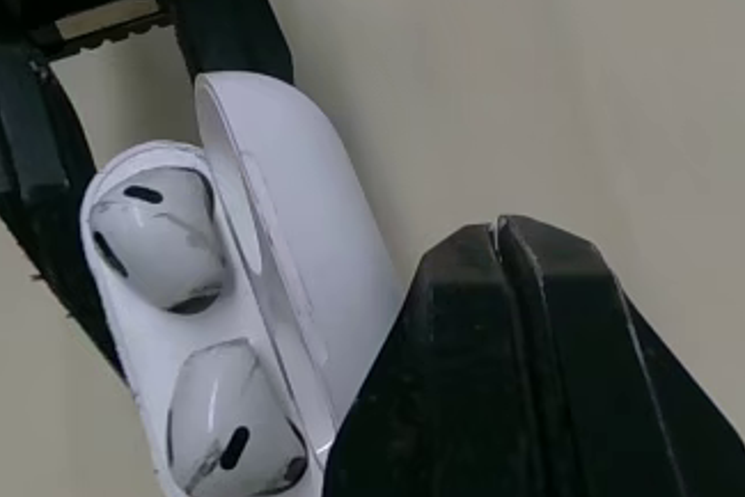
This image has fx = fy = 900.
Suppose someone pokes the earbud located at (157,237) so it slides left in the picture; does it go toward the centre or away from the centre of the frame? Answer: away from the centre
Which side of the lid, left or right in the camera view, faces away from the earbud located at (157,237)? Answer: right
